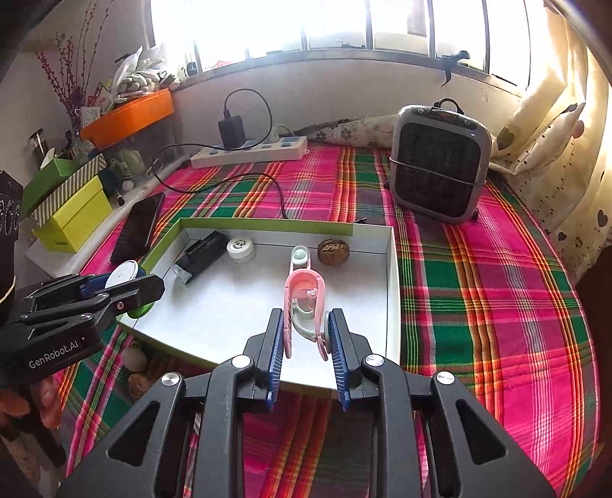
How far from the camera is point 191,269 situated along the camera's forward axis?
0.23m

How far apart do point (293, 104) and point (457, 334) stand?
0.53 meters

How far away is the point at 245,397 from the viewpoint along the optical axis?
0.07 meters

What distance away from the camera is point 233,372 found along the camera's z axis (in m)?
0.07

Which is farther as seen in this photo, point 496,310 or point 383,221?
point 383,221

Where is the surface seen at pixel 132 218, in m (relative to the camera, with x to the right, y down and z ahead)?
(-0.301, -0.067, 0.328)

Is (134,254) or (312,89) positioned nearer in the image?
(134,254)

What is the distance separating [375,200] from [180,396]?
11.98 inches

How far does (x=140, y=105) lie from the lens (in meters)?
0.35

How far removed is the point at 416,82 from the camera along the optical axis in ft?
1.16

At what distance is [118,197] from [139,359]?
0.47 m

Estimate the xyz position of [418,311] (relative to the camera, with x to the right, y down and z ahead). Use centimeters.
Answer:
(9.9, 4.7, 18.2)

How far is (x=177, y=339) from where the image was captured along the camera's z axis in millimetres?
182

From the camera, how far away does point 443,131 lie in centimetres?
18.8

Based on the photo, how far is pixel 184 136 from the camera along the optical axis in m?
0.55

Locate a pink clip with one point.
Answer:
[306, 306]

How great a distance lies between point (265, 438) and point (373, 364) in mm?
112

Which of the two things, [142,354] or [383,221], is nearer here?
[142,354]
